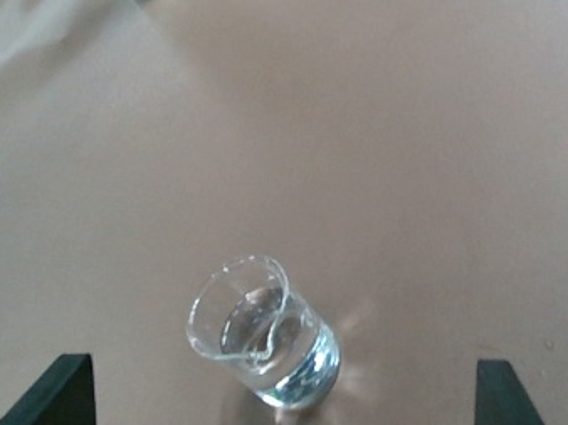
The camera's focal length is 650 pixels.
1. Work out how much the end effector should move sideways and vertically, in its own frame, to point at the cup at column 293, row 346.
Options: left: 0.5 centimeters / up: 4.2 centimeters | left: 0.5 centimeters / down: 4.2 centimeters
left: 0.5 centimeters / down: 4.2 centimeters
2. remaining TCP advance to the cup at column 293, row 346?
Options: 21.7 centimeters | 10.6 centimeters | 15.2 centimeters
10.6 centimeters
